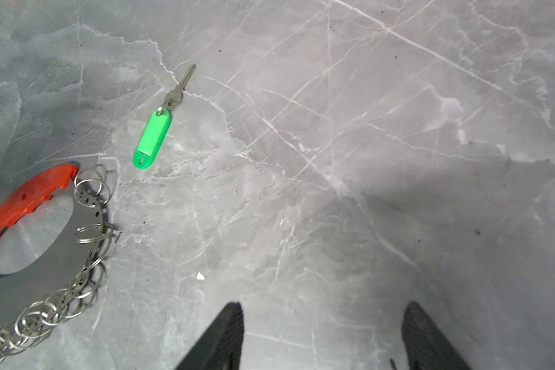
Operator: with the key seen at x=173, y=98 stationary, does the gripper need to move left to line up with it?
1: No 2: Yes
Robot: 2
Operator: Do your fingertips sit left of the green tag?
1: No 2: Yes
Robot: 1
